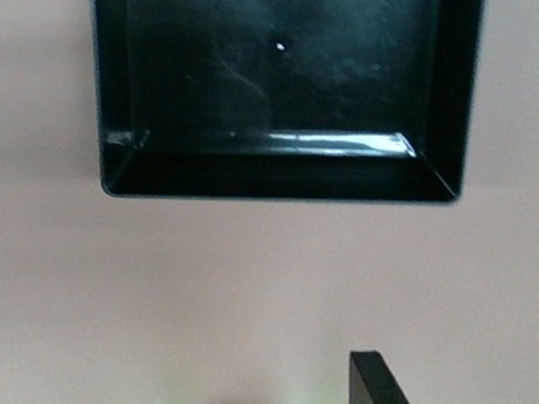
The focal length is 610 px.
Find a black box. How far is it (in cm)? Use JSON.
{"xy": [276, 60], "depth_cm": 60.6}
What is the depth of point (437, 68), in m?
0.581
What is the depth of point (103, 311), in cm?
71.1
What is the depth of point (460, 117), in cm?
53.1
